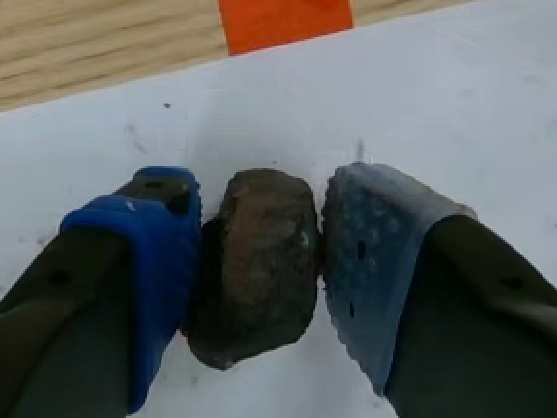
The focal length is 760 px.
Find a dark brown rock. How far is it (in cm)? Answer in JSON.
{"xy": [254, 302], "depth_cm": 13.1}
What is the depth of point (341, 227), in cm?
13.3
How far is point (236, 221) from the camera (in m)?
0.132
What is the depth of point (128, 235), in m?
0.115
